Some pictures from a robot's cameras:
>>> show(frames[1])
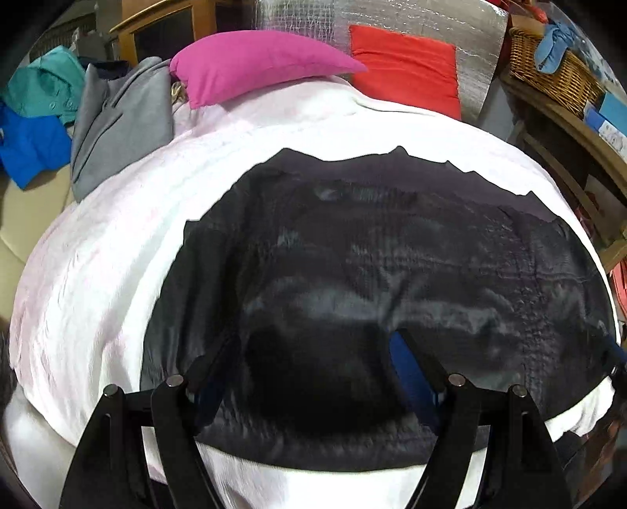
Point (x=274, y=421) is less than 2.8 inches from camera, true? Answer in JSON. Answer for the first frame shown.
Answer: {"answer": false}
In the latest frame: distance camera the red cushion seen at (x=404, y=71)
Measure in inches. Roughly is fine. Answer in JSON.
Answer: {"answer_in": 21}
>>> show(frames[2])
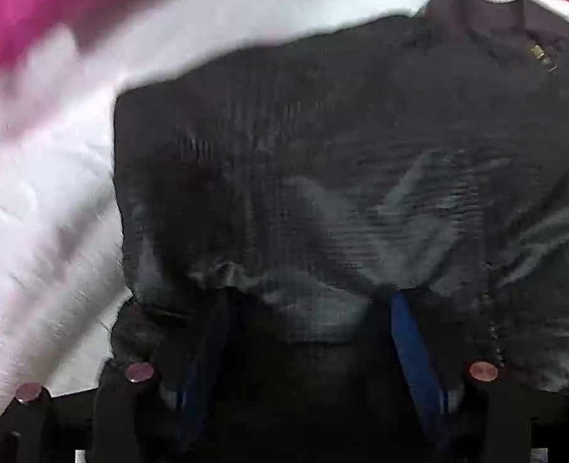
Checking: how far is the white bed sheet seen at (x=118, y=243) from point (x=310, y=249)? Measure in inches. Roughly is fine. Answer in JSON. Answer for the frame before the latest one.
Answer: {"answer_in": 10}
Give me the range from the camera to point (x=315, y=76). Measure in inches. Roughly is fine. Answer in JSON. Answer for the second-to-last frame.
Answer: {"answer_in": 16}
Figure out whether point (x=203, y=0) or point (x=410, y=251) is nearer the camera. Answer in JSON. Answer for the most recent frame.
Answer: {"answer": "point (x=410, y=251)"}
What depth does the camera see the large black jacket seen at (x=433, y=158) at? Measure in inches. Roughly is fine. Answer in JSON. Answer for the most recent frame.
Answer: {"answer_in": 6}
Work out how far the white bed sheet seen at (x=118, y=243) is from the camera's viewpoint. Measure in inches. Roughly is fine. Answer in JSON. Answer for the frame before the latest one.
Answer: {"answer_in": 9}
